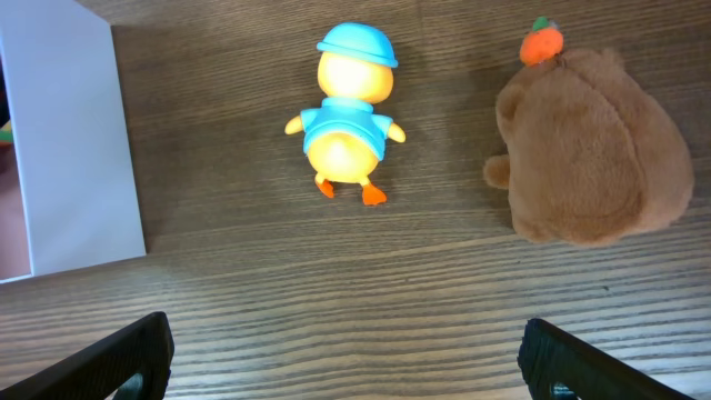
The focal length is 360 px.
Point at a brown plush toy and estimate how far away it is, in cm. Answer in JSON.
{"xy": [593, 172], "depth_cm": 17.2}
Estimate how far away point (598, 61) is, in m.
0.191
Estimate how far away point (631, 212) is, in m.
0.173
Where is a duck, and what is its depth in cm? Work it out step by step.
Location: (347, 131)
Edges: (325, 195), (377, 29)
Span in pixels = √((377 - 325)² + (195 - 29)²) = 174 px
Actual span ≈ 11.3 cm
Distance = focal length · actual span / span in pixels = 360 · 11.3 / 174 = 23.4 cm
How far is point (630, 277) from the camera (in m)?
0.243
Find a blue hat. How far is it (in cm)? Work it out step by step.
Location: (357, 40)
Edges: (326, 33), (392, 49)
Span in pixels = √((392 - 326)² + (49 - 33)²) = 68 px
Actual span ≈ 4.3 cm
Distance = focal length · actual span / span in pixels = 360 · 4.3 / 68 = 22.8 cm
